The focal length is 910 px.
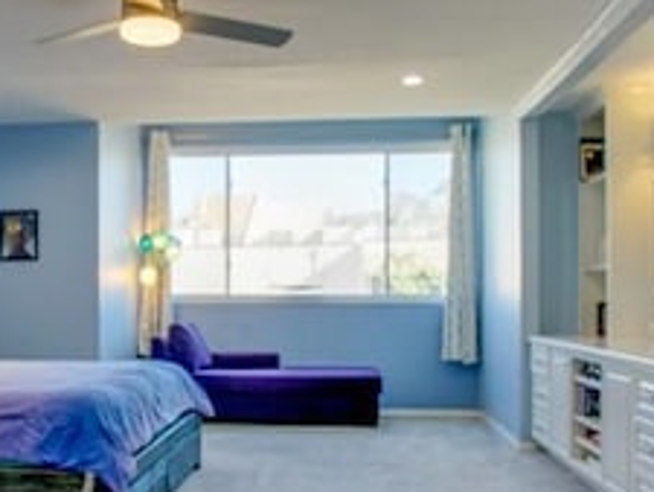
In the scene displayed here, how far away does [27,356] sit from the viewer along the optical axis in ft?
23.3

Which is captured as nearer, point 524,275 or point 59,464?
point 59,464

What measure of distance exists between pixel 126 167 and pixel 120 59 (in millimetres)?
2855

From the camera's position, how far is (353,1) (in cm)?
434

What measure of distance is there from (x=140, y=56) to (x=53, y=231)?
2.50m

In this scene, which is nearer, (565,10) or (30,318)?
(565,10)

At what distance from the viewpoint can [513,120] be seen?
7106mm

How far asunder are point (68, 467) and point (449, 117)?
5289 mm

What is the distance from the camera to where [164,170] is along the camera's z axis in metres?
8.32

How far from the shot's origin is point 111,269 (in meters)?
7.57

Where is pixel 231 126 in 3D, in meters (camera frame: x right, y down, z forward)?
(-0.92, -1.11, 8.46)

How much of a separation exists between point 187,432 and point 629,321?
272 centimetres

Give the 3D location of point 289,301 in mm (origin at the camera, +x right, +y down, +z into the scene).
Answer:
(-382, 522, 8488)

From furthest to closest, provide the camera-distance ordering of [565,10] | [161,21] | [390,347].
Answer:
[390,347] → [565,10] → [161,21]

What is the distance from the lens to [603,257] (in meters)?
6.77

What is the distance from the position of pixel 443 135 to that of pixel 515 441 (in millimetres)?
3011

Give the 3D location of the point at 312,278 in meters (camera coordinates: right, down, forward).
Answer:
(-0.17, 0.31, 8.61)

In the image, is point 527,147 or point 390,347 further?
point 390,347

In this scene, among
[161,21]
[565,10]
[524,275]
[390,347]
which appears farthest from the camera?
[390,347]

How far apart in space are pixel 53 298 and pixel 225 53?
2973 mm

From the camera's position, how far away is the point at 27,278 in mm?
7173

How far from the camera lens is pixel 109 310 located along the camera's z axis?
24.4 feet

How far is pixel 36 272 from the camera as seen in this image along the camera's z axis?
717 cm
